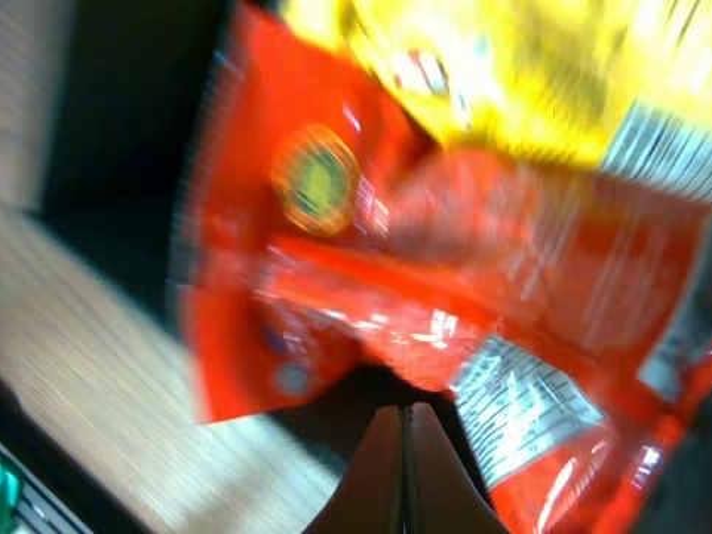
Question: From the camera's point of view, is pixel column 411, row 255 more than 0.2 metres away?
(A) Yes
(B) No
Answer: (B) No

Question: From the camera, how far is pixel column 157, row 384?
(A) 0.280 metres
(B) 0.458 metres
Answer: (A) 0.280 metres

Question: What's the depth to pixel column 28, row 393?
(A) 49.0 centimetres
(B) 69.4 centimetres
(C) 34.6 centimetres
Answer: (C) 34.6 centimetres

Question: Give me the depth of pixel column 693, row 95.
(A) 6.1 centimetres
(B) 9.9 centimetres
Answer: (B) 9.9 centimetres

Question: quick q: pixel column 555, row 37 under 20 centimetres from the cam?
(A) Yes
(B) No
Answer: (A) Yes

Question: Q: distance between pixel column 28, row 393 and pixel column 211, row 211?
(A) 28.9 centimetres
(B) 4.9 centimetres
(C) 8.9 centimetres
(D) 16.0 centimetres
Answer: (A) 28.9 centimetres

